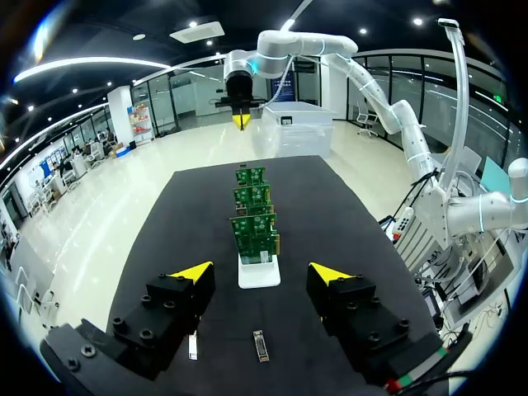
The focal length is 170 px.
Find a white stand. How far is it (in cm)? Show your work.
Pixel: (262, 274)
Edge pixels: (238, 271), (279, 271)
Span in pixels = 279 - 238 = 41 px
Physical span: about 8.0 cm
Depth = focal length * physical span / span in pixels = 170 * 8.0 / 41 = 33.2 cm
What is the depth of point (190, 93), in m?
4.491
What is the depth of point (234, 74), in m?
0.348
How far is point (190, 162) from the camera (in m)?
2.873
